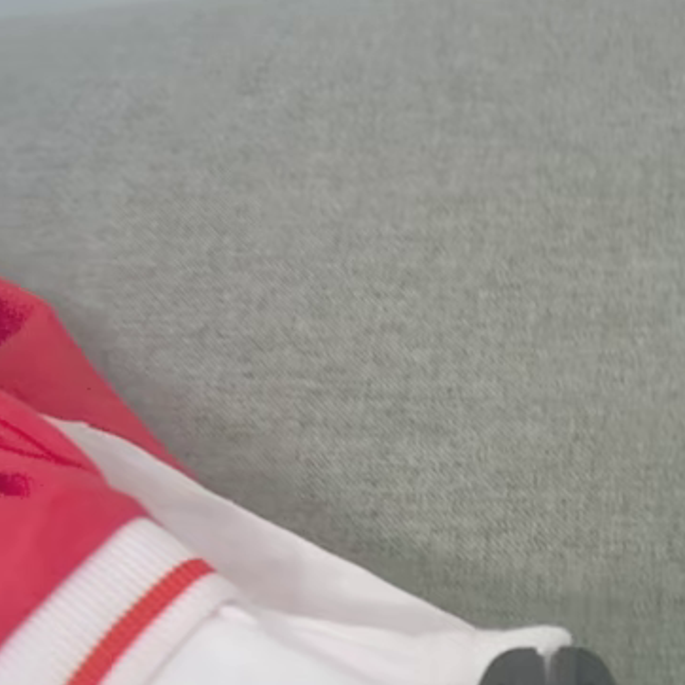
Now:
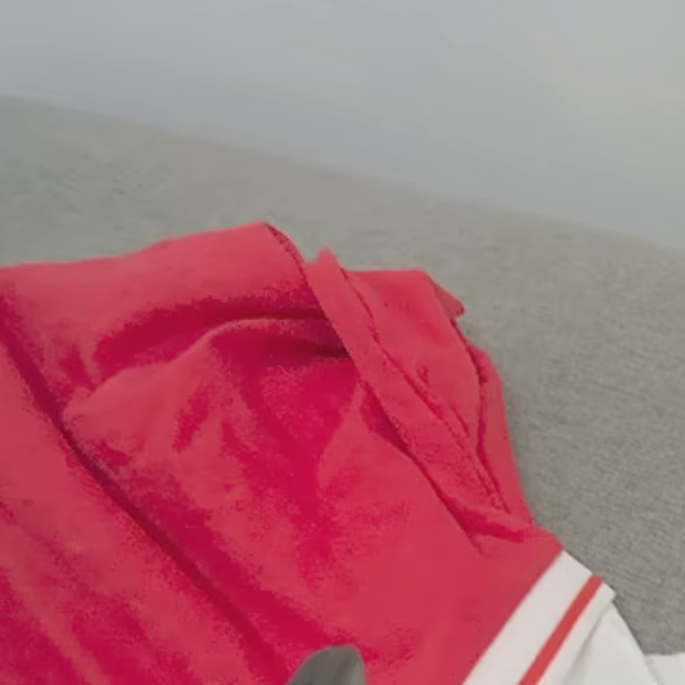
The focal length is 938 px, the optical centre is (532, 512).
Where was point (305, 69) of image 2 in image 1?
out of view
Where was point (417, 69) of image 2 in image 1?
out of view
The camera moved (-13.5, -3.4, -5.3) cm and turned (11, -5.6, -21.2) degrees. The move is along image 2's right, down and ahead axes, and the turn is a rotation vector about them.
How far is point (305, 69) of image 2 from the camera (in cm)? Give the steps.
In image 1: out of view, so can't triangulate
Estimated depth ≈ 60.2 cm
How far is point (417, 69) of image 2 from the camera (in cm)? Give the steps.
In image 1: out of view, so can't triangulate
Estimated depth ≈ 57.3 cm
